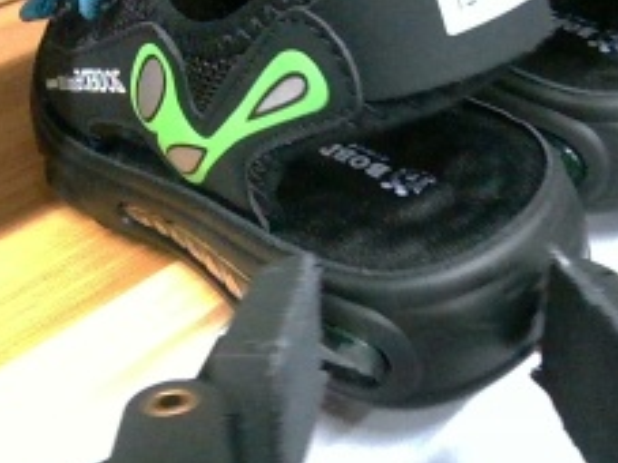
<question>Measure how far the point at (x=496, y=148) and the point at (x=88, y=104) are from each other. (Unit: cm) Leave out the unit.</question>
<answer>10.1</answer>
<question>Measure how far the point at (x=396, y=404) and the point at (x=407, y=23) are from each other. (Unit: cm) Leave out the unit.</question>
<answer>7.0</answer>
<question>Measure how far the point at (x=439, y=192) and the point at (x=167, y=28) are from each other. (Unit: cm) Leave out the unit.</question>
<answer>6.6</answer>
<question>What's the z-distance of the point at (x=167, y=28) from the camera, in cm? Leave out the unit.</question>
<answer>12.9</answer>
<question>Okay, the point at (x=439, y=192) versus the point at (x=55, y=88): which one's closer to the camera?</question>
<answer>point at (x=439, y=192)</answer>
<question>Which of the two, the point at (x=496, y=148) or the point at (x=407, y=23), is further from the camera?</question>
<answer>point at (x=496, y=148)</answer>
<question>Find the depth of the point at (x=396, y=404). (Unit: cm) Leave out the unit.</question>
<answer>11.4</answer>
